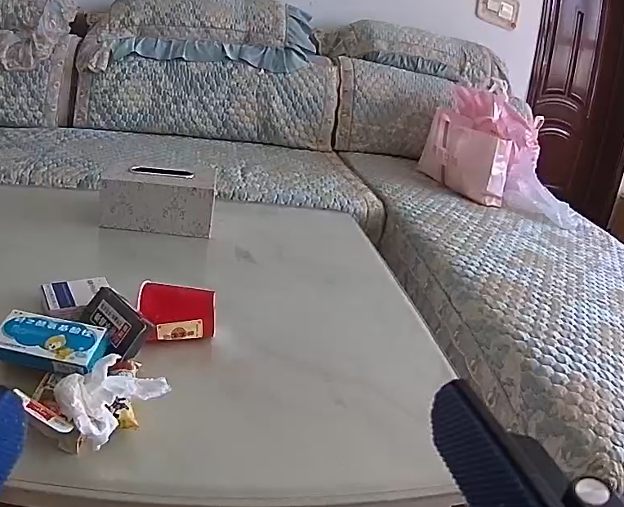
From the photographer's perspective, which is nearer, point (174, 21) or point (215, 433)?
point (215, 433)

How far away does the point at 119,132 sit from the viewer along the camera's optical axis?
1.572 m

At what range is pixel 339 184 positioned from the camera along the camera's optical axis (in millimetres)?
1426

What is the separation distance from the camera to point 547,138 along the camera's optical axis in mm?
2755

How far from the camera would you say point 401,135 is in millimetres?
1862

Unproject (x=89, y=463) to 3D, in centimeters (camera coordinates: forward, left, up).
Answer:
(36.9, 18.3, -18.0)

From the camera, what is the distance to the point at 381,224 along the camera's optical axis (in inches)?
52.93

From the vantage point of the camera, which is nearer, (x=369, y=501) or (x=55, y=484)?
(x=55, y=484)

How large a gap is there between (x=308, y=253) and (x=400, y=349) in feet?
0.891

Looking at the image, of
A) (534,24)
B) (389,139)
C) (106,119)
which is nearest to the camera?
(106,119)

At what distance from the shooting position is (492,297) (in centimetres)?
93.5

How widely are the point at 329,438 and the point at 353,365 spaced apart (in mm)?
129

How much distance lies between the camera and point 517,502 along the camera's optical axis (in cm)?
8.5

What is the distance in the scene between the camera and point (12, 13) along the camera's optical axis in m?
1.458

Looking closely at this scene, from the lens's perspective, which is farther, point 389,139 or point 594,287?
point 389,139

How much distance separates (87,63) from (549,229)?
1613 mm

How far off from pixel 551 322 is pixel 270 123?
3.855 feet

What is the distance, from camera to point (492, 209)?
1.520 m

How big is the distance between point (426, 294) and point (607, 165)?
8.147 feet

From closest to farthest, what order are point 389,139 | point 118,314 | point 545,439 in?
point 118,314 → point 545,439 → point 389,139

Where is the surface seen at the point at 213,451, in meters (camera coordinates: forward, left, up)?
(0.418, 0.083, -0.178)

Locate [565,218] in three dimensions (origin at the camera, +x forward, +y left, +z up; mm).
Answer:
(1537, -859, 113)

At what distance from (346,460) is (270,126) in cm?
143.1
